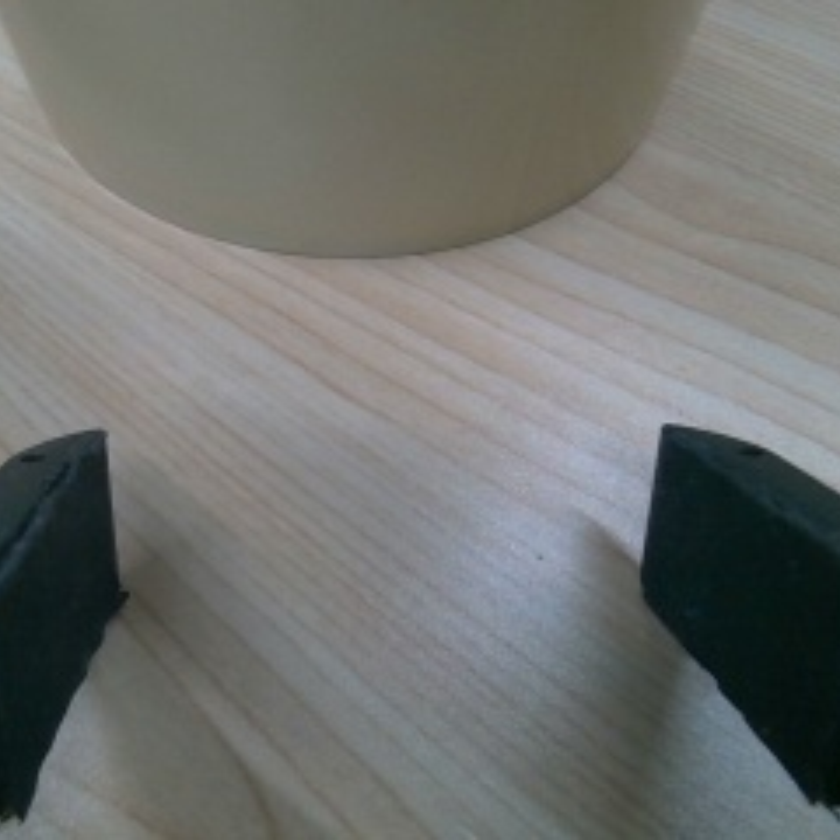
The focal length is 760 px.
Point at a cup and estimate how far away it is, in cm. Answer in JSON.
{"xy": [316, 127], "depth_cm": 10.9}
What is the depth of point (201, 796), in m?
0.090
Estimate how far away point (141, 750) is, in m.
0.093
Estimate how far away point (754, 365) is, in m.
0.121
